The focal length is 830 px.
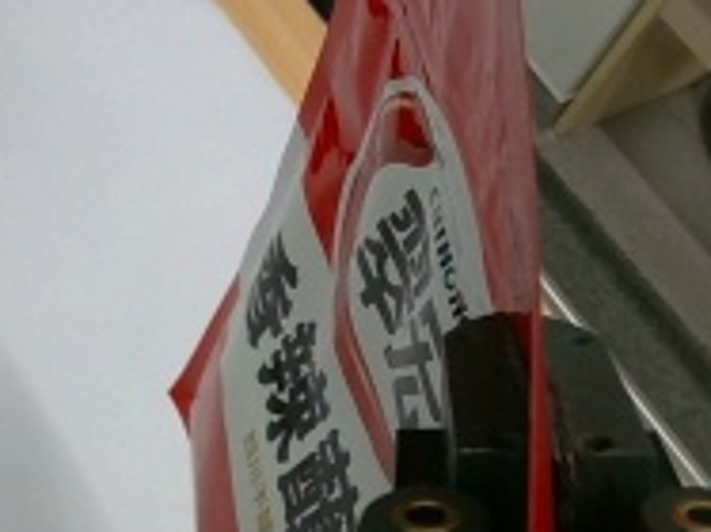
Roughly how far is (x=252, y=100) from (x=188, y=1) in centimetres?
8.6

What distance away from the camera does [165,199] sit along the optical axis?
46.6cm

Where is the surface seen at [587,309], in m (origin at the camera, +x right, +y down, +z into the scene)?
(0.404, 0.075, 1.401)

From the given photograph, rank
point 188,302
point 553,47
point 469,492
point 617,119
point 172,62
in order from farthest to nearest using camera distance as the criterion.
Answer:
point 617,119, point 553,47, point 172,62, point 188,302, point 469,492

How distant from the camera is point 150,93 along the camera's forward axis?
507 mm

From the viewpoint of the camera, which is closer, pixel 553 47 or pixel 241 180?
pixel 241 180

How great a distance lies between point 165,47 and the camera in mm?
531

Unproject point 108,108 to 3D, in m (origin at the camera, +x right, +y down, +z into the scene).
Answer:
(-0.137, -0.088, 0.488)

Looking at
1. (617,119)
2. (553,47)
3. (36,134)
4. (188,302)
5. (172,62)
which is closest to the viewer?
(188,302)

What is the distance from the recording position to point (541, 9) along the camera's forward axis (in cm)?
156.2

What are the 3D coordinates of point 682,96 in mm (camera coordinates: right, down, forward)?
(763, -395, 1885)

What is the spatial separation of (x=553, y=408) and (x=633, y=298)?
4.770ft

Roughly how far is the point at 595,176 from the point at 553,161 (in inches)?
3.65

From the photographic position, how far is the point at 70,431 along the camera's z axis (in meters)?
0.38

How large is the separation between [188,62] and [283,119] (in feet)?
0.22

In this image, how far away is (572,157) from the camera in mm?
1623

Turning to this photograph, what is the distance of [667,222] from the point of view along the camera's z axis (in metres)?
1.61

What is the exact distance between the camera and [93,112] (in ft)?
1.59

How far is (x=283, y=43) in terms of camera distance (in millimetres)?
598

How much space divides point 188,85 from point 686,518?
19.22 inches

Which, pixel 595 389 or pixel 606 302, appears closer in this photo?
pixel 595 389

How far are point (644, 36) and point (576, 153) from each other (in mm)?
262

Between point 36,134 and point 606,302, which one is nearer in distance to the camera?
point 36,134
